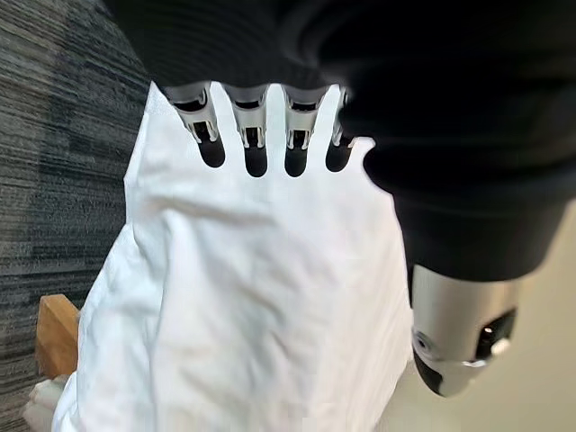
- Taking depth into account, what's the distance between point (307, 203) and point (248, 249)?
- 6.6 cm
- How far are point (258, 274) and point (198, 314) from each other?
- 7.0 cm
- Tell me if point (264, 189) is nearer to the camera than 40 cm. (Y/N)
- Y
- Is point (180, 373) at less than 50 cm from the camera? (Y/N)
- Y
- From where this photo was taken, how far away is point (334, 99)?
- 24.2 cm
